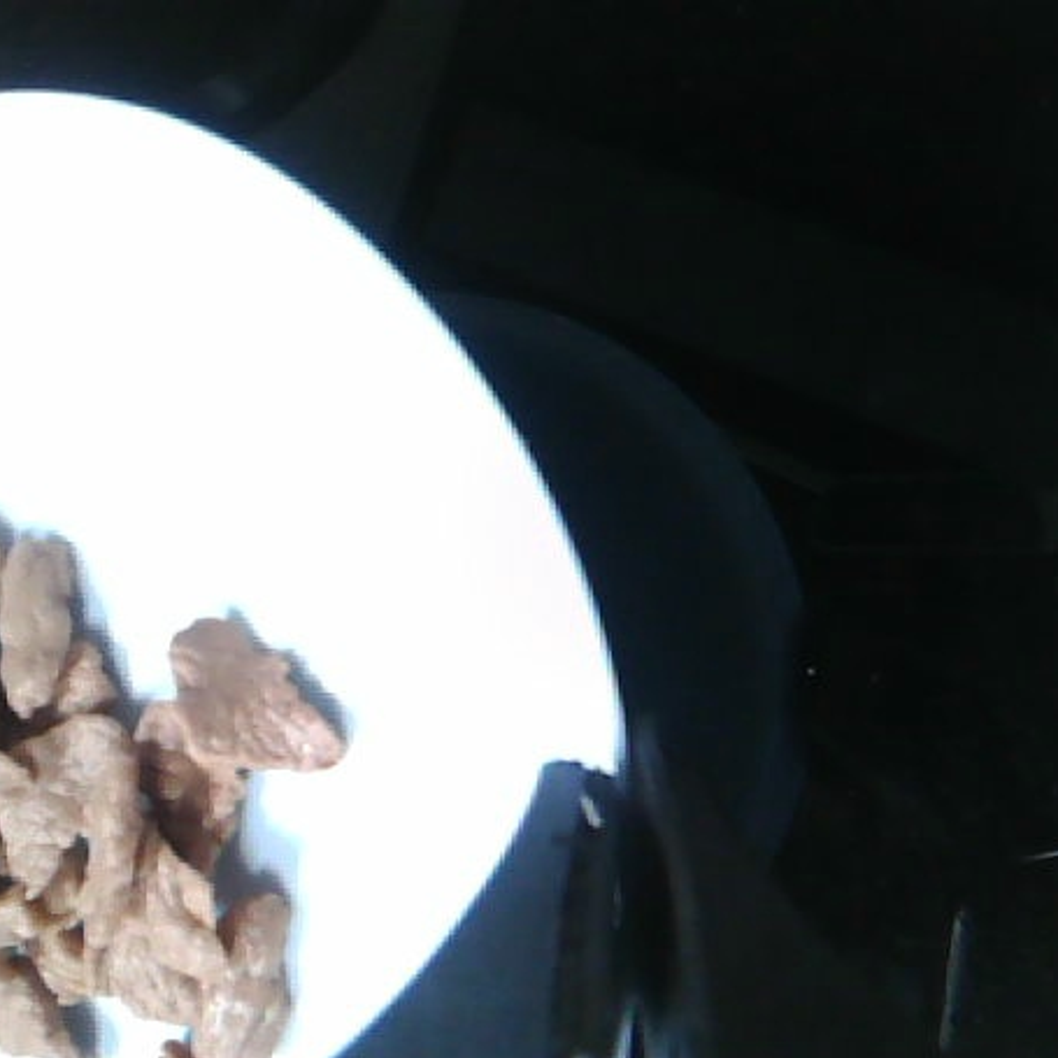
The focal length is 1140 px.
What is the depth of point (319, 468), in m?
0.145
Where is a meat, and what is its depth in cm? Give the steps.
Position in the image: (36, 622)
Edges: (36, 540), (36, 710)
Span in the image = 710 - 540 = 170 px
True span ≈ 2.7 cm
Depth = focal length * true span / span in the image = 1140 * 2.7 / 170 = 18.1 cm
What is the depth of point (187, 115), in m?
0.218
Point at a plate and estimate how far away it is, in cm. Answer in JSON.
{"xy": [133, 342], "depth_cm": 15.3}
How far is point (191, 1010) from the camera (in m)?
0.158
